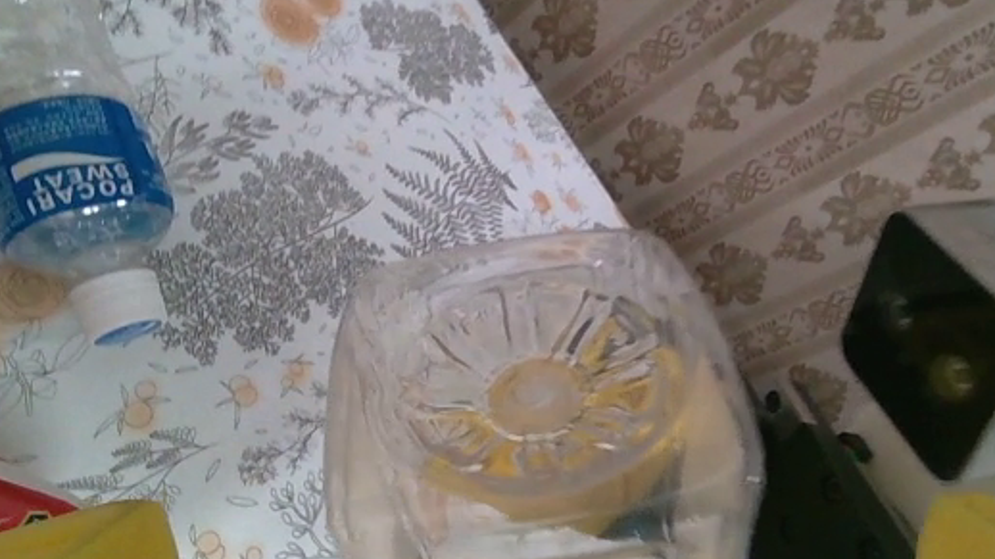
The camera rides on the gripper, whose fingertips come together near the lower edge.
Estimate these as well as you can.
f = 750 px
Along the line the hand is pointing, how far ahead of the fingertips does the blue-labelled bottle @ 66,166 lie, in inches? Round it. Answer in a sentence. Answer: Only counting the approach direction, the blue-labelled bottle @ 66,166 is forward of the fingertip plane by 7 in.
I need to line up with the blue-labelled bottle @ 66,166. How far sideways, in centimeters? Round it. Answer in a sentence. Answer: Measured sideways from the fingers, the position of the blue-labelled bottle @ 66,166 is 17 cm left.
